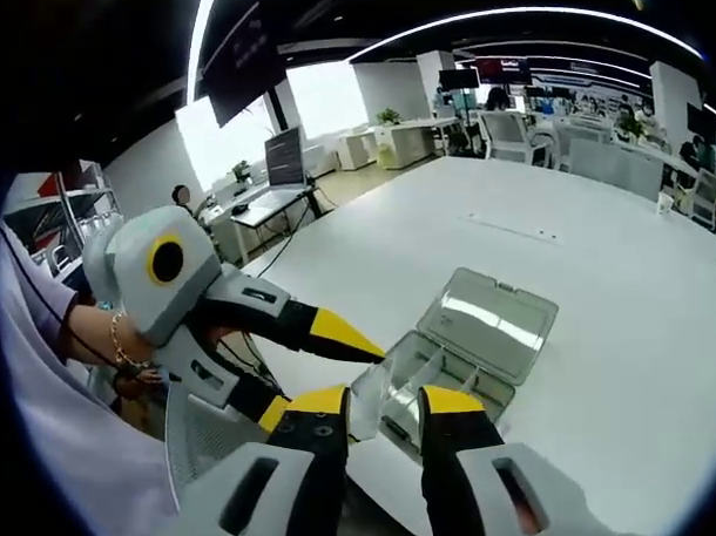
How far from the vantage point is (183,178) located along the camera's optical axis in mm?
3306

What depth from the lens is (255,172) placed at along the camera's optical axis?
8.739 ft

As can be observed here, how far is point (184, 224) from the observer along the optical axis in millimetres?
117

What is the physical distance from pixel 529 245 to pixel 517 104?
271.5 centimetres

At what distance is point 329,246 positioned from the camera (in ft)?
2.265

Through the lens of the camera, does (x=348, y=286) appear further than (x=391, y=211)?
No

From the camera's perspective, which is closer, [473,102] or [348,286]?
[348,286]

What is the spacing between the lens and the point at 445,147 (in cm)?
381.5

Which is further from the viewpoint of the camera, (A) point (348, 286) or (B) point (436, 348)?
(A) point (348, 286)

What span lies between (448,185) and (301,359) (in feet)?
2.544

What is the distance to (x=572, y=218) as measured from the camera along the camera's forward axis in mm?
471

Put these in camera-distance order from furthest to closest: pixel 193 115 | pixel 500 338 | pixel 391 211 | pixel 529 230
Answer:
pixel 193 115 > pixel 391 211 > pixel 529 230 > pixel 500 338

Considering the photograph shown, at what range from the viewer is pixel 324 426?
0.244 feet

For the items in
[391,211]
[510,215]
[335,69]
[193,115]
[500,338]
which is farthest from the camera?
[335,69]

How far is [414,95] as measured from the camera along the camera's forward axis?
5076 mm

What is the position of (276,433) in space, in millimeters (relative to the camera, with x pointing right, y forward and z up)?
(-30, 69, -58)

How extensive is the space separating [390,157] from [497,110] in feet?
8.591

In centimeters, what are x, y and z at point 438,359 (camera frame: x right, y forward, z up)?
(9.9, 28.0, -11.3)

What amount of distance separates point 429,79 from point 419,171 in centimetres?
581.2

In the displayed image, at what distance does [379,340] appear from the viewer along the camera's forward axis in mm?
379

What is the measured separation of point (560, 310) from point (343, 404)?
39.4cm

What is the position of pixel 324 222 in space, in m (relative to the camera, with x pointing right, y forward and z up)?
(-0.119, 0.860, 0.162)

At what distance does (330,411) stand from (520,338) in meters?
0.264
